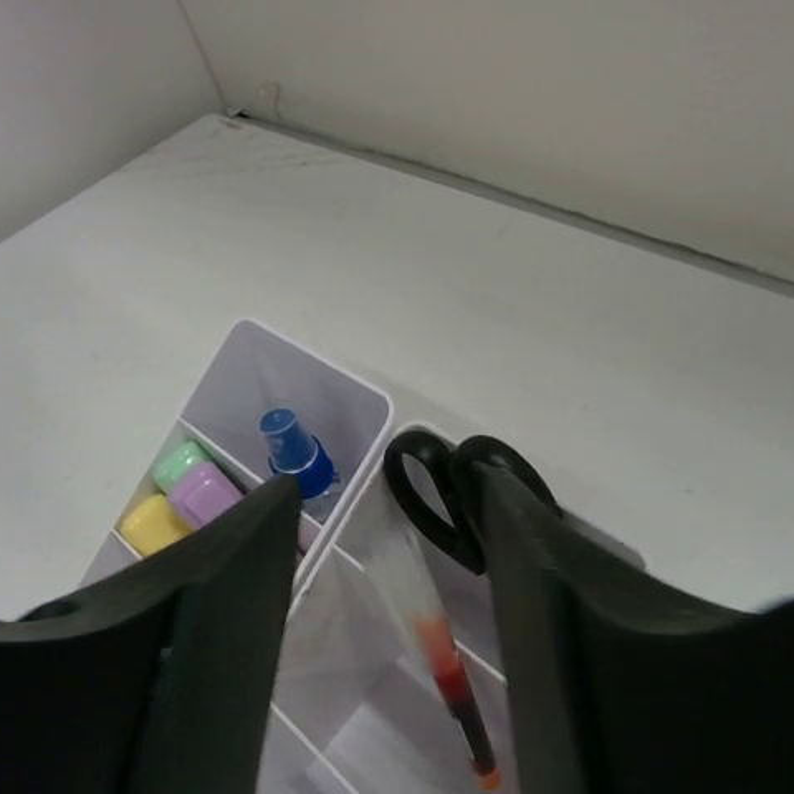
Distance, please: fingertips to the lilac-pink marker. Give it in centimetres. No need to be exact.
14 cm

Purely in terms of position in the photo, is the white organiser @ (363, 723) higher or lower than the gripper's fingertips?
lower

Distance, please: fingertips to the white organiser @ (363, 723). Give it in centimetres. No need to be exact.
19 cm

